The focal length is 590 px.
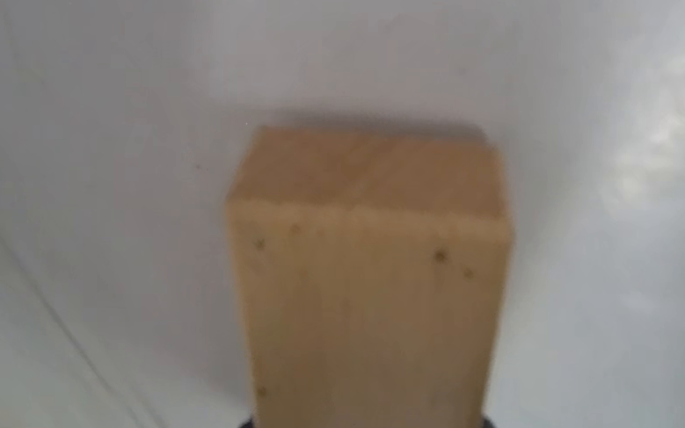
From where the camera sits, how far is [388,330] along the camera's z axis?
7.0cm

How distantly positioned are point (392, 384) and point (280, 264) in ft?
0.070

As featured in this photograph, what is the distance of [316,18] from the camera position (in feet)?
0.207

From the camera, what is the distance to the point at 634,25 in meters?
0.057

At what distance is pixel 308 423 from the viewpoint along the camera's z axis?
8.2 centimetres

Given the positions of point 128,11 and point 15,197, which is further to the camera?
point 15,197

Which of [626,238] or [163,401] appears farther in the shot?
[163,401]

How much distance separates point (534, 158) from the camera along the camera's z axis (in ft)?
0.227

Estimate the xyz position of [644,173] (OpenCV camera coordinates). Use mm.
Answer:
(35, -5, 68)

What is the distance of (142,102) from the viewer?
0.074m

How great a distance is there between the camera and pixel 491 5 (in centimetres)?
5.9

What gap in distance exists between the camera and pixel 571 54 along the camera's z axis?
0.199 feet

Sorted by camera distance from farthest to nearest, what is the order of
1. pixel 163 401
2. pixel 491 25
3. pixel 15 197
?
pixel 163 401, pixel 15 197, pixel 491 25

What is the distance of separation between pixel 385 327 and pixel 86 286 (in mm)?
54

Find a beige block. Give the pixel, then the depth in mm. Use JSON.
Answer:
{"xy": [371, 315], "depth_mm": 69}

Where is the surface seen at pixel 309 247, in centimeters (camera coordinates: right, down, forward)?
(-0.3, 0.3, 6.4)

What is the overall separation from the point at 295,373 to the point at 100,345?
4.7 centimetres

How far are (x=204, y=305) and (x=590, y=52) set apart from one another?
6.6 cm
